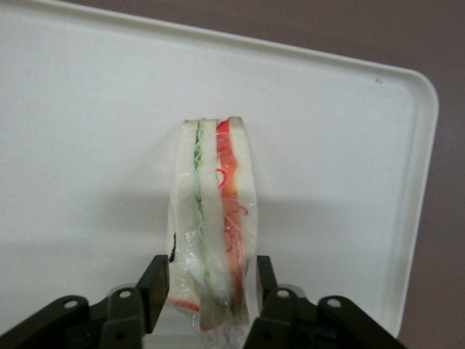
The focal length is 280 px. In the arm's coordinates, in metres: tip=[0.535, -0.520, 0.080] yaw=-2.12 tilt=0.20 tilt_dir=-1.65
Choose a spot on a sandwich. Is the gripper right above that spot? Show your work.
Sandwich: at (212, 217)
Where the gripper would land: (213, 268)
Error right in the picture ≈ -0.001 m
Error up in the picture ≈ 0.030 m
Picture right, in the arm's axes = (cos(yaw), sin(yaw)) = (cos(-2.12), sin(-2.12)) = (-0.522, -0.853)
Picture up, in the arm's axes = (-sin(yaw), cos(yaw)) = (0.853, -0.522)
Move = error right * picture right + error up * picture up = -0.001 * (-0.522, -0.853) + 0.030 * (0.853, -0.522) = (0.026, -0.015) m
Goal = tip + move = (0.535, -0.520) + (0.026, -0.015) = (0.561, -0.535) m
Length of the move = sqrt(0.026^2 + (-0.015)^2) = 0.030 m
Lined up (within 0.02 m)? 0.030 >= 0.02, so no
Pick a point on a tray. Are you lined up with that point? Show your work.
Tray: at (87, 110)
Where the gripper would land: (213, 268)
Error right in the picture ≈ -0.085 m
Error up in the picture ≈ 0.100 m
Picture right, in the arm's axes = (cos(yaw), sin(yaw)) = (cos(-2.12), sin(-2.12)) = (-0.522, -0.853)
Picture up, in the arm's axes = (-sin(yaw), cos(yaw)) = (0.853, -0.522)
Move = error right * picture right + error up * picture up = -0.085 * (-0.522, -0.853) + 0.100 * (0.853, -0.522) = (0.130, 0.020) m
Goal = tip + move = (0.535, -0.520) + (0.130, 0.020) = (0.665, -0.500) m
Length of the move = sqrt(0.130^2 + 0.020^2) = 0.132 m
Lined up (within 0.02 m)? 0.132 >= 0.02, so no
